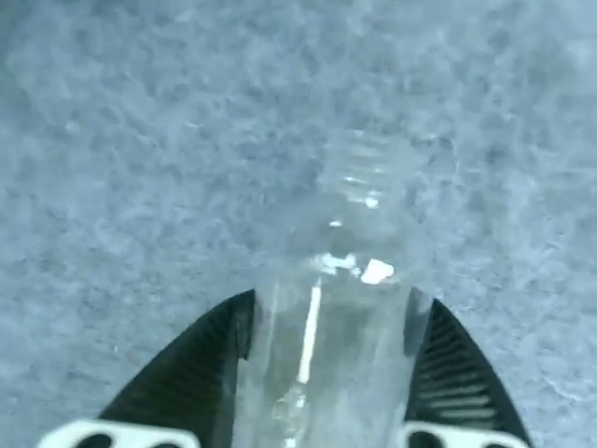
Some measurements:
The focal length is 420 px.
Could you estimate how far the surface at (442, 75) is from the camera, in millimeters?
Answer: 102 millimeters
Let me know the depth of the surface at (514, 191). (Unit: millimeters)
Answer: 113 millimeters
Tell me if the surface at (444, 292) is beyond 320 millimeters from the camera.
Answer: No
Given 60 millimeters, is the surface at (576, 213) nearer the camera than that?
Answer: No
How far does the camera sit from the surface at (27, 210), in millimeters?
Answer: 123 millimeters
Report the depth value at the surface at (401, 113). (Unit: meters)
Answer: 0.11 meters
